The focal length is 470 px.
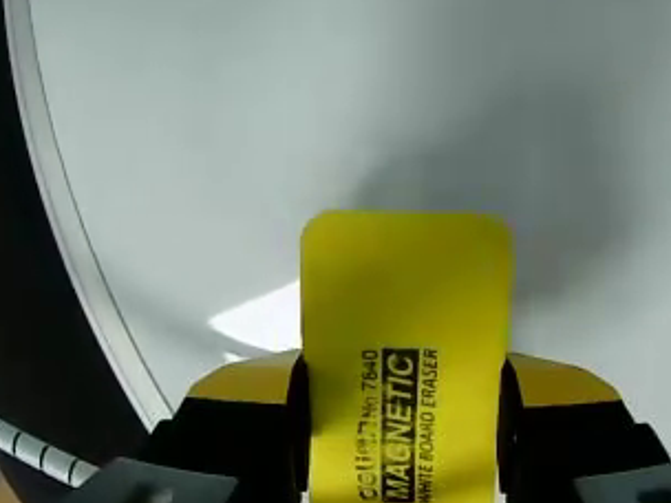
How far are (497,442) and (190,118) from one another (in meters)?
0.141

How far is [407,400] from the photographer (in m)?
0.100

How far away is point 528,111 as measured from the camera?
14.3cm

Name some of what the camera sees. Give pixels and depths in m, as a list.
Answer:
- eraser (405, 281): 0.099 m

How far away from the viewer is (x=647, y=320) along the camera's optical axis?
0.148 m

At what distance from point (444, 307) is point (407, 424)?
0.029 metres

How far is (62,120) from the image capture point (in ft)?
0.541

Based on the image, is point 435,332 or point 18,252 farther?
point 18,252

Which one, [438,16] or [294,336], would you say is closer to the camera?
[438,16]

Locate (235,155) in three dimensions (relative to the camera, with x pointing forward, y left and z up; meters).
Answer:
(0.157, 0.035, 0.032)

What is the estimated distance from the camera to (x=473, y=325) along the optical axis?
98 mm

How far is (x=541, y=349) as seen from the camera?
6.06 inches

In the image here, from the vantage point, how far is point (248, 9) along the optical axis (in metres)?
0.149

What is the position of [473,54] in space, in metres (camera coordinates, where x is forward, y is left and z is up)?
(0.142, -0.046, 0.066)

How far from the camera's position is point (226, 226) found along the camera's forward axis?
0.528 ft

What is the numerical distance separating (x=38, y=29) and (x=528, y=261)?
0.225 meters

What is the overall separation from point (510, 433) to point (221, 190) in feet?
0.393
